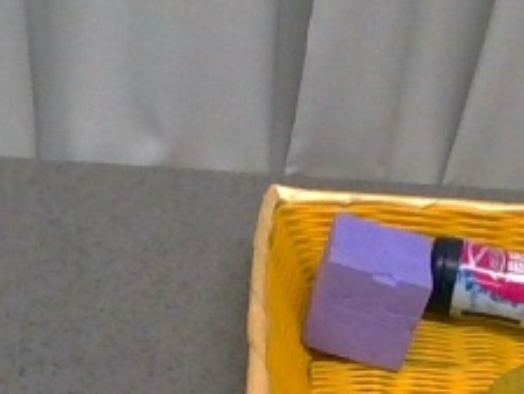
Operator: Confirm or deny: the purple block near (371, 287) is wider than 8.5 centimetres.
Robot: no
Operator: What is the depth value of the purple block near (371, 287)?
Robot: 509 millimetres
